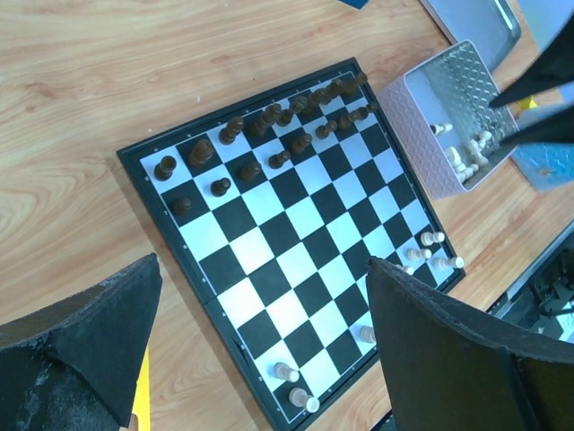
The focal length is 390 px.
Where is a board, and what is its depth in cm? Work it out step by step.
Pixel: (274, 244)
Edge pixels: (235, 104), (372, 364)
Span in pixels = √((372 - 235)² + (364 - 104)²) = 294 px
True span ≈ 31.2 cm
Depth = focal length × true span / span in pixels = 390 × 31.2 / 294 = 41.4 cm
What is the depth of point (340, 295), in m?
0.417
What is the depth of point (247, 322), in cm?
36.8
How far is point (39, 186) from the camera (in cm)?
33.2
